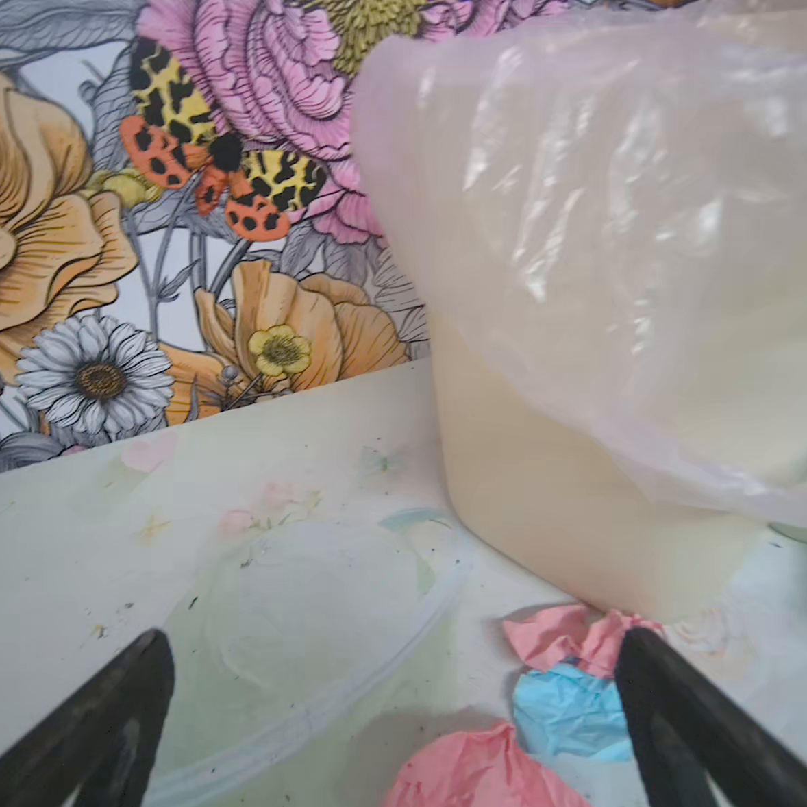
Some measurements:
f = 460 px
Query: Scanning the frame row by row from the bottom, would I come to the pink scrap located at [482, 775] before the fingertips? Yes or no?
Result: Yes.
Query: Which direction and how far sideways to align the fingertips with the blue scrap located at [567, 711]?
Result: 3.5 inches to the right.
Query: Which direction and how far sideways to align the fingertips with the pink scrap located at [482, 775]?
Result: 1.5 inches to the right.
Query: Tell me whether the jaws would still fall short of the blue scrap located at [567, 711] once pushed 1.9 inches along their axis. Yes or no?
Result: Yes.
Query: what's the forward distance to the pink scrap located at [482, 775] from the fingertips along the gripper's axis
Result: 2.1 inches.
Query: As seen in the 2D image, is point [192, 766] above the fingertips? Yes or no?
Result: No.
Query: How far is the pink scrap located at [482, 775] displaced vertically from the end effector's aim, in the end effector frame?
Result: 5.8 inches down.
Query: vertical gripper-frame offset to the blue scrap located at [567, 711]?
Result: 6.2 inches down.
